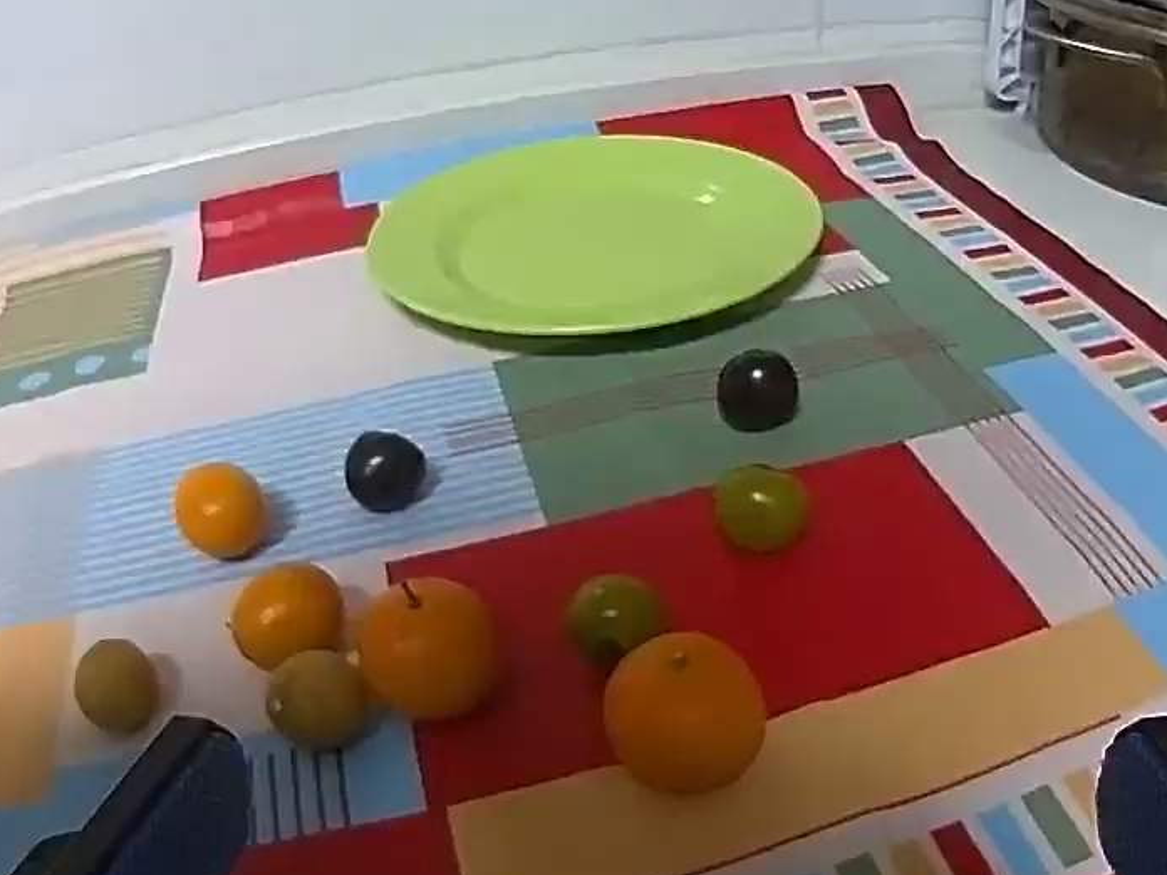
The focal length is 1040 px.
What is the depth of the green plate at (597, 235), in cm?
50.5
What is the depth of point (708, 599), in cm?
30.9
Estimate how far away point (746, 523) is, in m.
0.315
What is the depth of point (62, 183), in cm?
52.9
